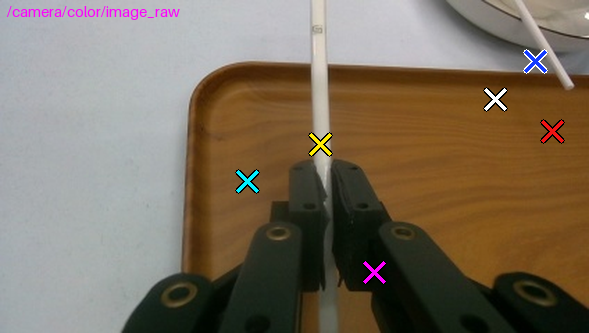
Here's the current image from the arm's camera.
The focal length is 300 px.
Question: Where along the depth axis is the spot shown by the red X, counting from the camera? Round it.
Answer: Approximately 0.20 meters.

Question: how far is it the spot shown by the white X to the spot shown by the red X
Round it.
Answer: Approximately 0.04 meters.

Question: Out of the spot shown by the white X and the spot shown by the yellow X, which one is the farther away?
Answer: The spot shown by the white X.

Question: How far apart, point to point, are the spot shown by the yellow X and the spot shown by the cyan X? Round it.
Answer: Approximately 0.05 meters.

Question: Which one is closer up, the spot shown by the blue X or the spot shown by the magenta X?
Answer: The spot shown by the magenta X.

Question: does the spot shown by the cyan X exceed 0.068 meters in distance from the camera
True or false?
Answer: True.

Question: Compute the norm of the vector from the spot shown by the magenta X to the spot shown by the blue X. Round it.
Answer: Approximately 0.28 meters.

